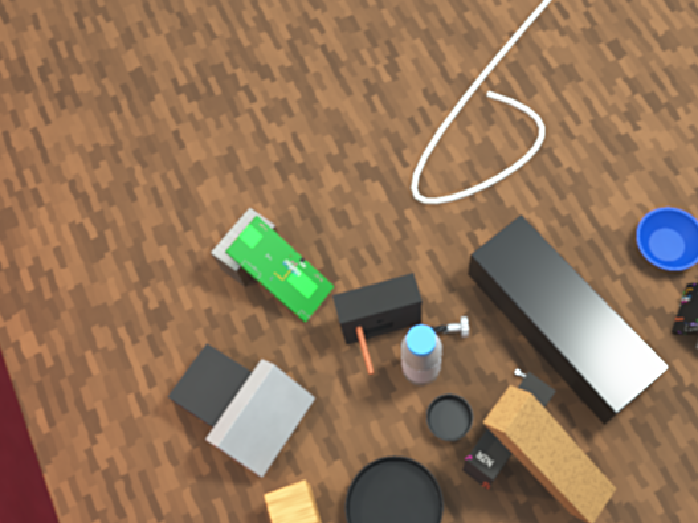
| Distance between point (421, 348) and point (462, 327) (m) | 0.115 |
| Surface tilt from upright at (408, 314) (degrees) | 0 |
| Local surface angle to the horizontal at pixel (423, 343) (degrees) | 1 |
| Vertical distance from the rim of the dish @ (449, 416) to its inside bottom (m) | 0.013 |
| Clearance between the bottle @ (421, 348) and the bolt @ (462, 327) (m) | 0.016 |
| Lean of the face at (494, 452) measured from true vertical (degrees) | 90 |
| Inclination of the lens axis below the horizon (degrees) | 68 |
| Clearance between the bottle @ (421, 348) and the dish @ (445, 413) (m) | 0.020 |
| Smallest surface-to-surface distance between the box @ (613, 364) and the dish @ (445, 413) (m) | 0.103 |
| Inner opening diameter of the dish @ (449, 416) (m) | 0.049 |
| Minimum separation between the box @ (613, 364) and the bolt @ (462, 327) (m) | 0.039 |
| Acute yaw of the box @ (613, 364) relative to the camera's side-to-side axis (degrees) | 52 |
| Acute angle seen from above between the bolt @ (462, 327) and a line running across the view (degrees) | 3 |
